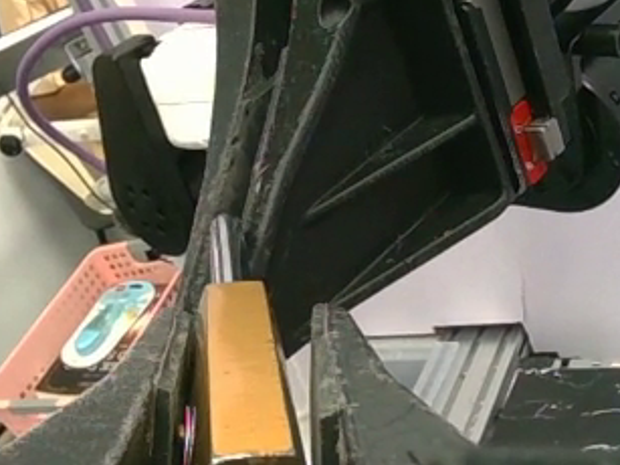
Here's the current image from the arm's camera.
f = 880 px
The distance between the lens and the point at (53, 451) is 0.083 metres.
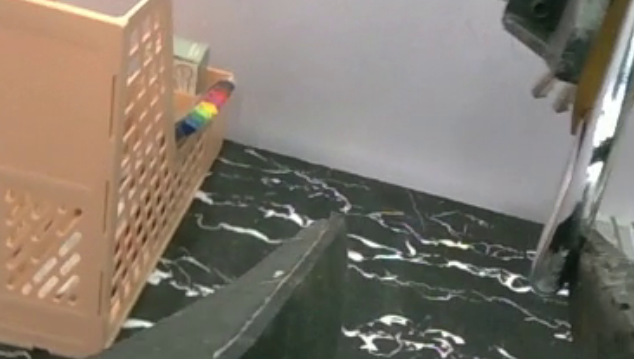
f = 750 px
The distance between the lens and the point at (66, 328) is 0.579 metres.
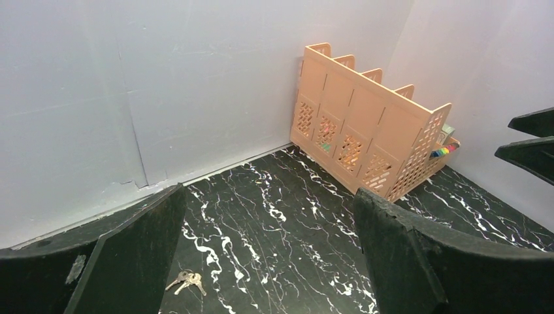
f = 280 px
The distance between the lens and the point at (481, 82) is 0.713 metres.
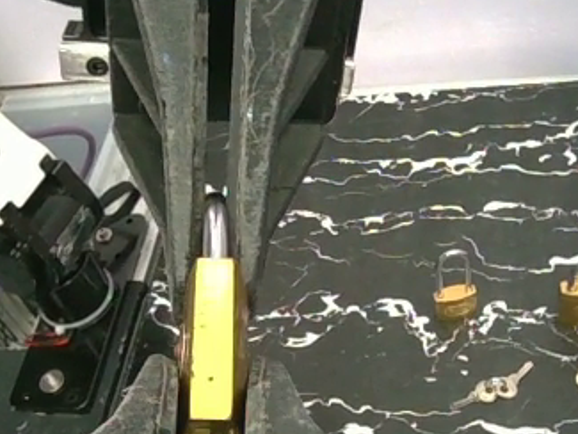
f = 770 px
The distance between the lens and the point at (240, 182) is 0.152 metres.
